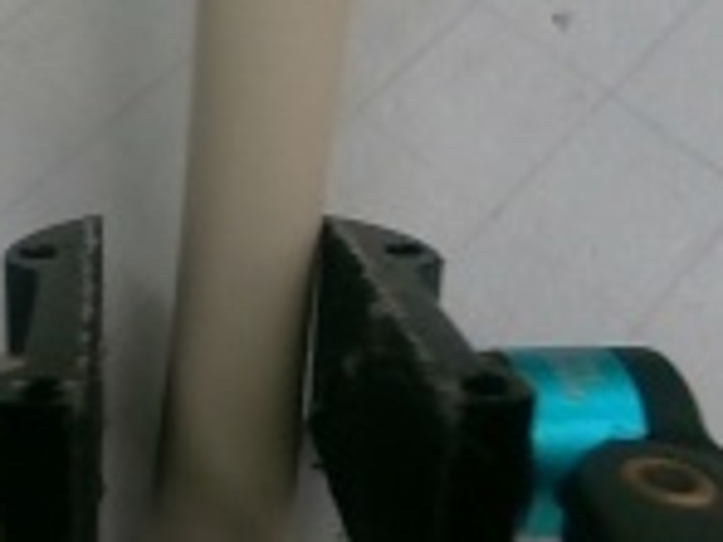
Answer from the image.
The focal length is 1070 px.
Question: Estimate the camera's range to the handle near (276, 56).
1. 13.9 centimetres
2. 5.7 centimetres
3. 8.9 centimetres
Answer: 3.

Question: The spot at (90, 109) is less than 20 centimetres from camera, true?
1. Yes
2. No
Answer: 1.

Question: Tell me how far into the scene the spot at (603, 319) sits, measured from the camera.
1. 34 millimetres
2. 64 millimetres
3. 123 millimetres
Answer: 3.

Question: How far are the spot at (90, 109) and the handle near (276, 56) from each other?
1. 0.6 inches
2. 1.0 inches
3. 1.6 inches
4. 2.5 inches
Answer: 3.

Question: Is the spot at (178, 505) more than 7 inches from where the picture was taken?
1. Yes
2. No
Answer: 2.

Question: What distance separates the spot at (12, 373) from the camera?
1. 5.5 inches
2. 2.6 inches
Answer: 2.

